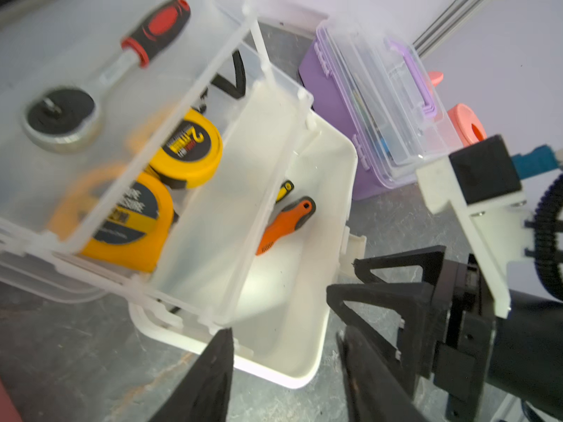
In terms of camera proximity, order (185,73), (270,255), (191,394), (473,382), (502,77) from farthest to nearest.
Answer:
(502,77) → (270,255) → (185,73) → (473,382) → (191,394)

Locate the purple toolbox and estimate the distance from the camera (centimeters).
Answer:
(339, 110), 35.6 centimeters

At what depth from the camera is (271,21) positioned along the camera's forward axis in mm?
443

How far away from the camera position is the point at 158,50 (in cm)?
16.2

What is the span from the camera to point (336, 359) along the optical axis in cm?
29.1

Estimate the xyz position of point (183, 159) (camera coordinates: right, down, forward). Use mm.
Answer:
(-70, -35, 168)

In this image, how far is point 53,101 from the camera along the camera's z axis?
0.12 m

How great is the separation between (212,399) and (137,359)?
0.18m

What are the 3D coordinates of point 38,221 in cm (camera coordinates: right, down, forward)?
(-11.9, 0.5, 11.6)

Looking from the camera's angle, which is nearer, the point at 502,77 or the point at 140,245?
the point at 140,245

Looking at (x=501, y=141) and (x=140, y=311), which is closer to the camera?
(x=501, y=141)

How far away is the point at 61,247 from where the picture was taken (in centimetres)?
10.1

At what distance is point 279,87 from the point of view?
263 millimetres

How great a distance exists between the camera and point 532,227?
123 millimetres

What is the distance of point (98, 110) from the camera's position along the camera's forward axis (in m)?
0.13

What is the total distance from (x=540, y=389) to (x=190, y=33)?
28.8 centimetres

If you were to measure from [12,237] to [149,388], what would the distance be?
165 mm

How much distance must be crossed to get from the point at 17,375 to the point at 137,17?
0.26 meters
